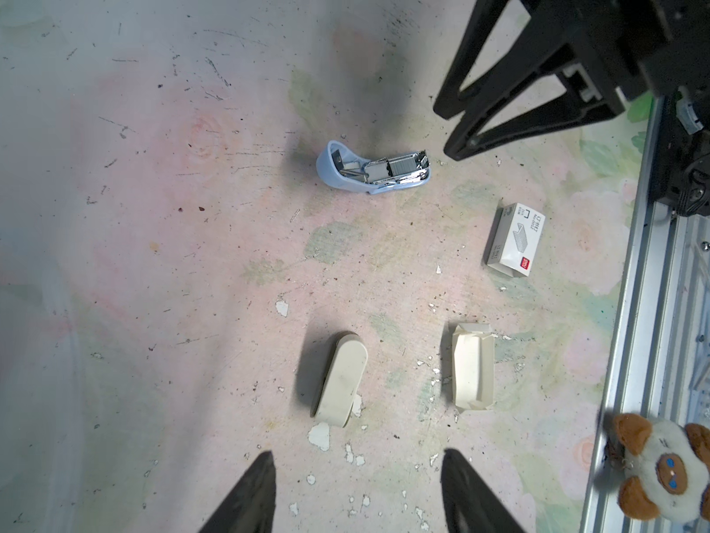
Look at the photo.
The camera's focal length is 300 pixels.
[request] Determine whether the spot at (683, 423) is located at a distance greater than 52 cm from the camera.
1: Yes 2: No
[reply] 2
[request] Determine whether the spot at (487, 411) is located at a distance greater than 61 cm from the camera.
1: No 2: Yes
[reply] 1
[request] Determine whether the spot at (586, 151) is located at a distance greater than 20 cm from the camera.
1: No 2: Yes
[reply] 2
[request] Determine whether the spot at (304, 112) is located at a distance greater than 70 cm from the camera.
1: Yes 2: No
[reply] 2
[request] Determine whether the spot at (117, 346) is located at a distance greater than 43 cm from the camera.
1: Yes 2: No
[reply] 2
